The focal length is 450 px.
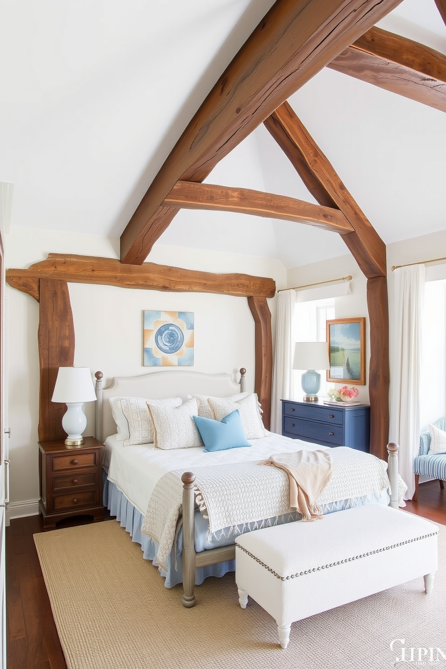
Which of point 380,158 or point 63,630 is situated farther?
point 380,158

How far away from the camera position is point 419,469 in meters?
4.03

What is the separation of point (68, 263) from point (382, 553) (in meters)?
3.45

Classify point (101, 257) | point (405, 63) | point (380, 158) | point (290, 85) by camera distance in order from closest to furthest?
point (290, 85), point (405, 63), point (380, 158), point (101, 257)

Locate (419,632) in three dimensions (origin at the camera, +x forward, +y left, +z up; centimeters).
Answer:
(222, -97, -148)

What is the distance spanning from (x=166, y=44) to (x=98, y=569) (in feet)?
10.2

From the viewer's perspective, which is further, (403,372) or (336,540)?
(403,372)

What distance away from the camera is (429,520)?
3666 millimetres

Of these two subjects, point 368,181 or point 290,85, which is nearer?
point 290,85

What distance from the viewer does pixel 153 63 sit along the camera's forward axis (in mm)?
2389

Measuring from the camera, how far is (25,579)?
2.83 metres

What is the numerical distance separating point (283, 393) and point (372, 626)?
10.1ft

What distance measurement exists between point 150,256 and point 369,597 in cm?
354

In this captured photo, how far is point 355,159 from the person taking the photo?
3777 millimetres

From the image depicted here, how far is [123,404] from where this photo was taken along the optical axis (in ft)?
13.3

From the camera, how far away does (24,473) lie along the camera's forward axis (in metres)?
3.97

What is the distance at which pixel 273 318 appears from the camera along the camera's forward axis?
18.2 feet

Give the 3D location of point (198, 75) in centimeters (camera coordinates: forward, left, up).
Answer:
(253, 14, 146)

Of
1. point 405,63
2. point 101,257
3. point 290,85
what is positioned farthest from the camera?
point 101,257

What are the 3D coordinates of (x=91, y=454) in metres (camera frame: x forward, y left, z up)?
(3.77, 1.11, -1.01)

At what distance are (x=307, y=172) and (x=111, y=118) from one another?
1878 millimetres

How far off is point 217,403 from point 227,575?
159 centimetres

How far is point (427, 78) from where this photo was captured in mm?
2498
